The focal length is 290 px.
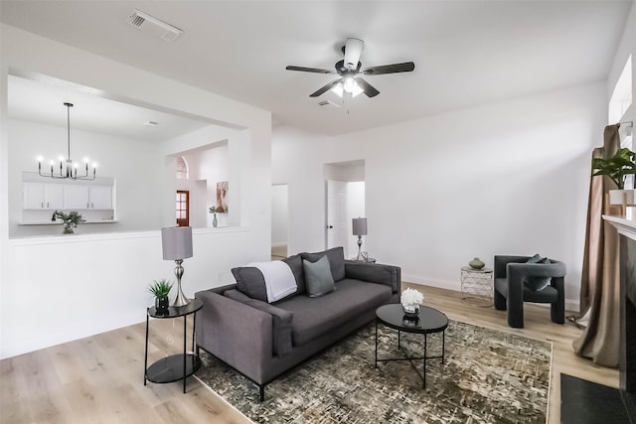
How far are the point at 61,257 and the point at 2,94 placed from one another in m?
1.57

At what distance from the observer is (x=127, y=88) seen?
11.0 feet

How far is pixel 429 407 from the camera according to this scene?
202 cm

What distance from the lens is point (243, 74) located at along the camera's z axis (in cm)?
357

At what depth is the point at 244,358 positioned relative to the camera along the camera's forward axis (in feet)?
7.13

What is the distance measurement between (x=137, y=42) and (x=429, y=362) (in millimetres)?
4090

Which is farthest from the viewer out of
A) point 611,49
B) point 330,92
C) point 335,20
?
point 330,92

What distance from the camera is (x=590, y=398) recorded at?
6.81 ft

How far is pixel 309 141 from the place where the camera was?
7.07 metres

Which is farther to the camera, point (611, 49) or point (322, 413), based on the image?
point (611, 49)

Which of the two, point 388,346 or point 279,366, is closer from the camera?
point 279,366

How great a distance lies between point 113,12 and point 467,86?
3982 mm

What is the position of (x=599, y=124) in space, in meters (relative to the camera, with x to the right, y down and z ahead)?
(3.63, -1.13, 3.77)

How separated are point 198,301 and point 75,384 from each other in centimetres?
107

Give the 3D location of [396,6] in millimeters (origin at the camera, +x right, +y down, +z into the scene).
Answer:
(622, -1639, 2334)

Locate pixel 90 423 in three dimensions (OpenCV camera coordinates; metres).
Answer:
(-1.46, 1.36, 1.88)

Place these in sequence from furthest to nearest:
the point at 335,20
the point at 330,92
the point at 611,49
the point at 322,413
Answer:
the point at 330,92 → the point at 611,49 → the point at 335,20 → the point at 322,413

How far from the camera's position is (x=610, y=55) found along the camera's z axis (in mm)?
3088

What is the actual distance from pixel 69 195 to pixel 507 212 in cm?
810

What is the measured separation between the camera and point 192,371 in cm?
233

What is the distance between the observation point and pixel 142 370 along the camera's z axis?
97.7 inches

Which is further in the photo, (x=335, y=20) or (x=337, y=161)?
(x=337, y=161)

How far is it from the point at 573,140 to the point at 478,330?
2.87 meters
